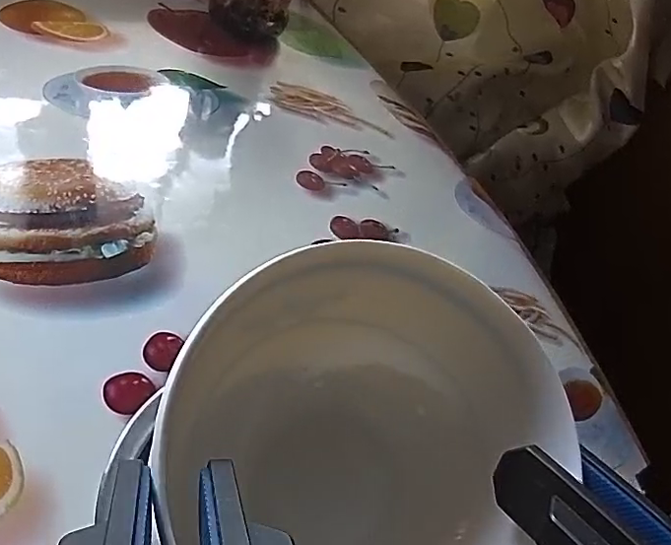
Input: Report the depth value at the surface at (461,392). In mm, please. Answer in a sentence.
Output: The surface at (461,392) has a depth from the camera of 172 millimeters.
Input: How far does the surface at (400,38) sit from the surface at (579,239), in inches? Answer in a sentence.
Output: Going straight from the surface at (579,239) to the surface at (400,38) covers 22.4 inches.
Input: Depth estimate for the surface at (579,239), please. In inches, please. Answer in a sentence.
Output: The surface at (579,239) lies at roughly 40.1 inches from the camera.
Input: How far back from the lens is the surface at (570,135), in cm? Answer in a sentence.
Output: Measured from the camera, the surface at (570,135) is 64.0 centimeters away.
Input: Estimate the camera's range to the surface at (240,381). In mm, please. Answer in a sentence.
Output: The surface at (240,381) sits 149 millimeters from the camera.
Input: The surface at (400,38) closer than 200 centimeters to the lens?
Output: yes
